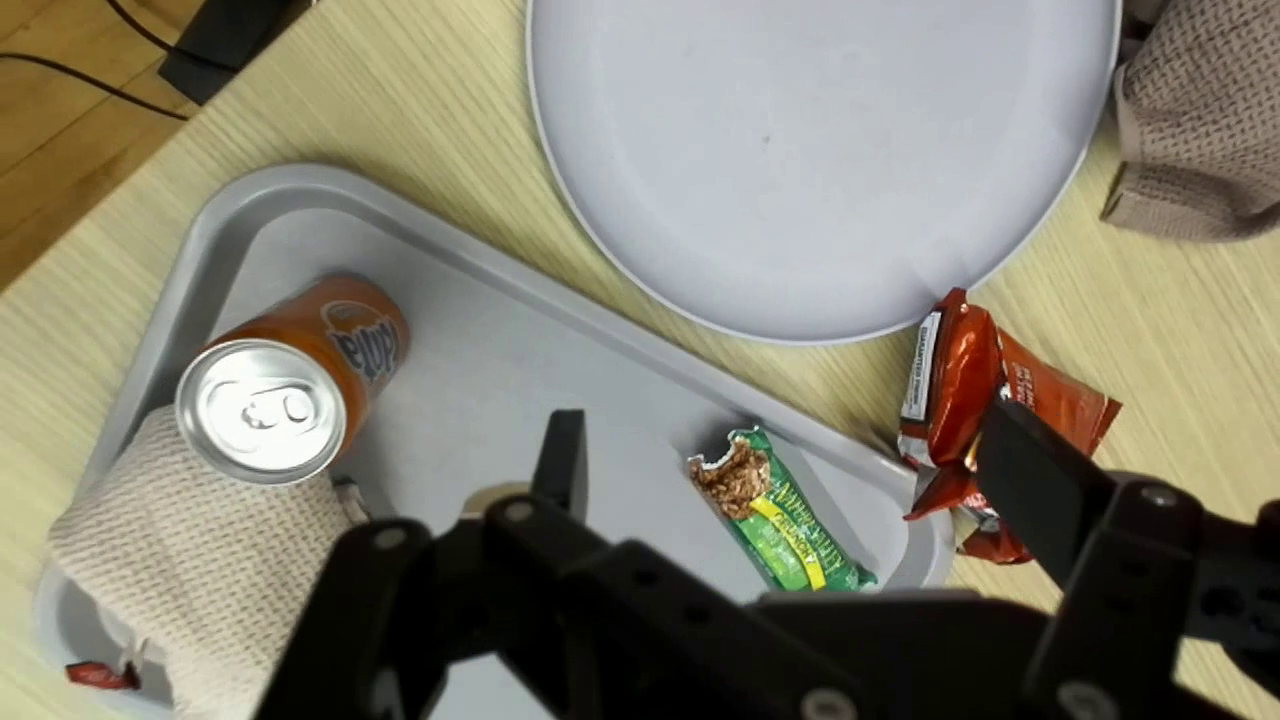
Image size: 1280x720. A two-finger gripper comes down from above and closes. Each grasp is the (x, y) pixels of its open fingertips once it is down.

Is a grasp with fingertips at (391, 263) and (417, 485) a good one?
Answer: No

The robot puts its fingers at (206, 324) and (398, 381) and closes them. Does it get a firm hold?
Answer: Yes

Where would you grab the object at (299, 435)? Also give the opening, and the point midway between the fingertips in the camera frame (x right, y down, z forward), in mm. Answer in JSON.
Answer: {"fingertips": [[212, 309], [374, 453]], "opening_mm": 78, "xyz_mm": [-131, 12, 274]}

